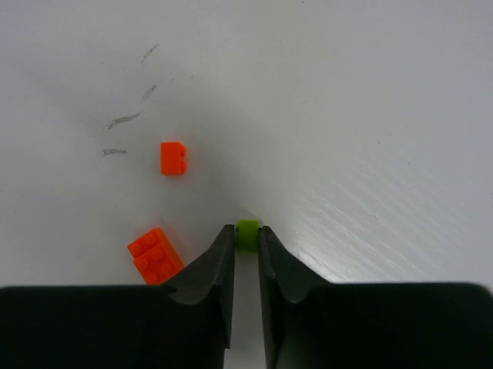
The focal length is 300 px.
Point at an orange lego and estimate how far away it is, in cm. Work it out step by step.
Pixel: (173, 151)
Edge pixels: (173, 142), (173, 174)
Span in pixels = 174 - 142 = 32 px
Physical span ≈ 1.6 cm
Depth = focal length · physical span / span in pixels = 300 · 1.6 / 32 = 15.0 cm
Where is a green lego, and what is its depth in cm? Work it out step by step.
Pixel: (247, 227)
Edge pixels: (247, 220), (247, 251)
Span in pixels = 251 - 220 = 31 px
Physical span ≈ 1.5 cm
Depth = focal length · physical span / span in pixels = 300 · 1.5 / 31 = 14.5 cm
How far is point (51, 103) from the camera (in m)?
0.156
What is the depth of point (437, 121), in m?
0.158
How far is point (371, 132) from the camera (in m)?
0.157
